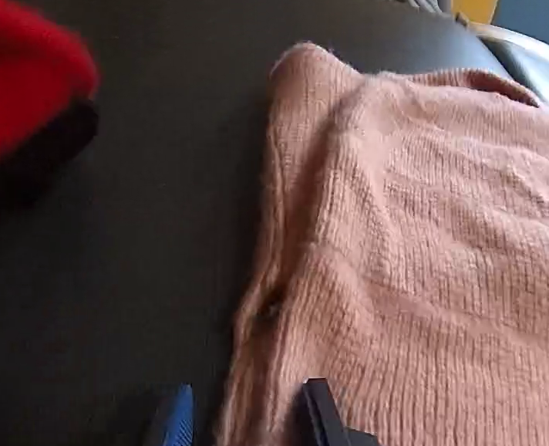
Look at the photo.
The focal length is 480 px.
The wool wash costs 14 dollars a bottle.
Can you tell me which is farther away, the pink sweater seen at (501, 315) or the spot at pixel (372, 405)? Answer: The pink sweater seen at (501, 315).
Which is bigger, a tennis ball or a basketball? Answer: A basketball
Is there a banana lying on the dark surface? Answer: No, there isn't.
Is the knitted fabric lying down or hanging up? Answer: It is lying down on the dark surface.
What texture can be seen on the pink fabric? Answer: It has a ribbed knit texture with fine raised lines.
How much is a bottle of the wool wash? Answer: 14 dollars
